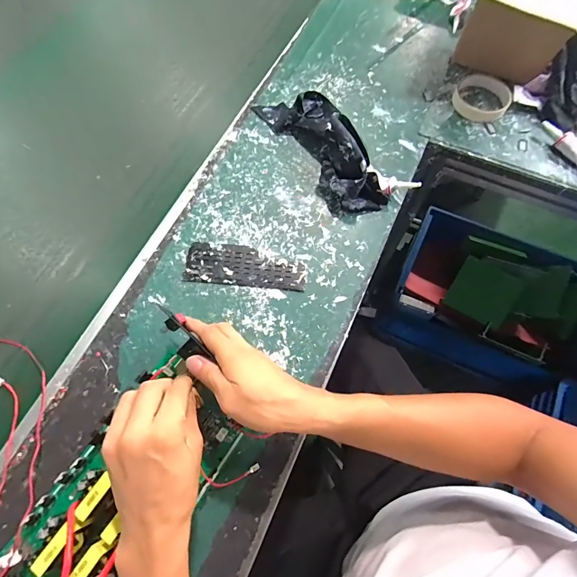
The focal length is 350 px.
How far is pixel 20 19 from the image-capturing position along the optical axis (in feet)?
2.100

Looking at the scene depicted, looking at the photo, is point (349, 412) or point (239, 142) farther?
point (239, 142)

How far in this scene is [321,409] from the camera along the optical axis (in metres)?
0.302

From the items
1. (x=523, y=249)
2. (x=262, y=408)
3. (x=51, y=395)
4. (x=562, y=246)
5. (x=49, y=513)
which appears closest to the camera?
(x=262, y=408)

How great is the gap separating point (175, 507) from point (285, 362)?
184mm

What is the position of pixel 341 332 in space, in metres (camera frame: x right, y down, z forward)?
(0.065, 0.054, 0.428)

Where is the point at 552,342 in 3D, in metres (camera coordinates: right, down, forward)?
(0.743, 0.153, 0.981)

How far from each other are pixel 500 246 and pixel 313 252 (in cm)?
81.5

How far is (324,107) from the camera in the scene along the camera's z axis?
544 millimetres

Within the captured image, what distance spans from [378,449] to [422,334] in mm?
807

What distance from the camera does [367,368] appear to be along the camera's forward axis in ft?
1.967

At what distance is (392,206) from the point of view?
0.491m

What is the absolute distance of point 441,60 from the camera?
0.598m

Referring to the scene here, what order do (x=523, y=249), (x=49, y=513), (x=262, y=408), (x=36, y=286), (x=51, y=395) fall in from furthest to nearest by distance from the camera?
(x=523, y=249) > (x=36, y=286) > (x=51, y=395) > (x=49, y=513) > (x=262, y=408)

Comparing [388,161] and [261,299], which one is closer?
[261,299]

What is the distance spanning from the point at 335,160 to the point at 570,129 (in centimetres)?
37.1

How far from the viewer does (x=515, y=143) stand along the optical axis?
52.9 cm

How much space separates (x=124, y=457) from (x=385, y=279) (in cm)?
95.1

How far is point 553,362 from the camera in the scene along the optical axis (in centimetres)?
96.4

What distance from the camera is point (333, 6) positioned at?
0.644 metres

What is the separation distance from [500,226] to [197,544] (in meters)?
1.467

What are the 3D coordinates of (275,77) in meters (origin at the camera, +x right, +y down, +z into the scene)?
(-0.022, -0.350, 0.580)

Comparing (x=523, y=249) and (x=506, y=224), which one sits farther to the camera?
(x=506, y=224)
